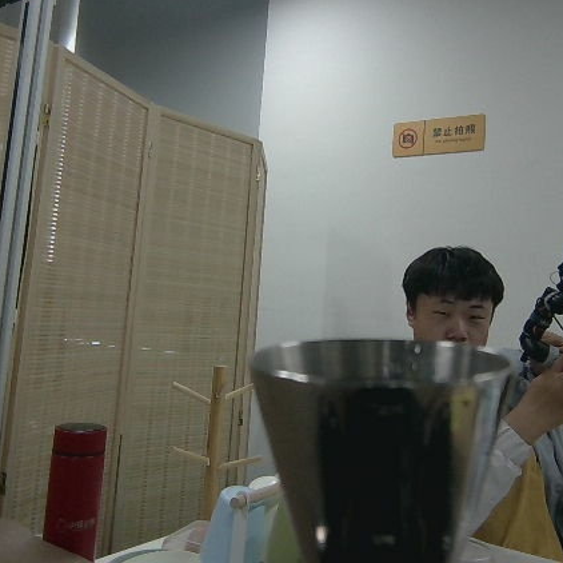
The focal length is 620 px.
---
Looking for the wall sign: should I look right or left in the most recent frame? right
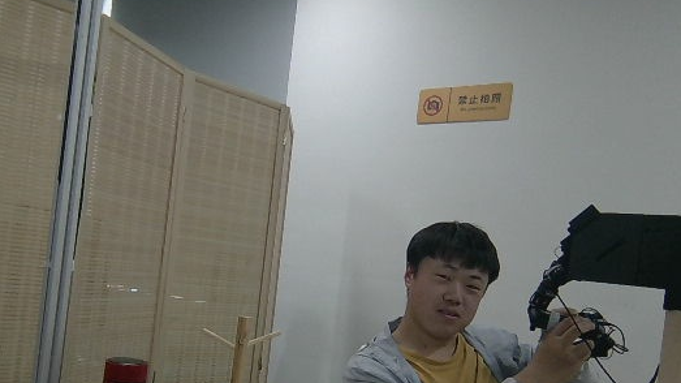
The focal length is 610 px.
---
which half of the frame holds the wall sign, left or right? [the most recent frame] right
